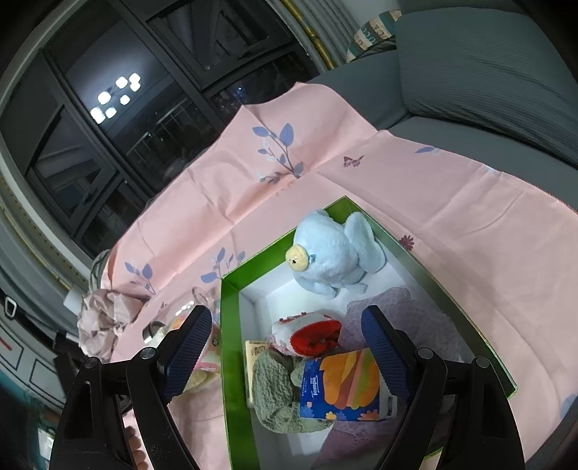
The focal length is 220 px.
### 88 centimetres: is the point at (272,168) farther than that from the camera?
No

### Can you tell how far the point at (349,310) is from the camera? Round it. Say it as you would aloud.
Eighteen centimetres

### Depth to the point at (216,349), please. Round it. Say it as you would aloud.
Twenty-one centimetres

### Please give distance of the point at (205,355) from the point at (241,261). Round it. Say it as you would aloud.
Twenty-four centimetres

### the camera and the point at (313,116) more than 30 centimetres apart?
Yes

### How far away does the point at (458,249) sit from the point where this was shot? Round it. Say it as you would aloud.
Twenty-one centimetres

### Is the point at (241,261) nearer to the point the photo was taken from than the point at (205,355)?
No

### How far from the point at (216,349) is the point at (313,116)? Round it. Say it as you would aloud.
Fifty-five centimetres

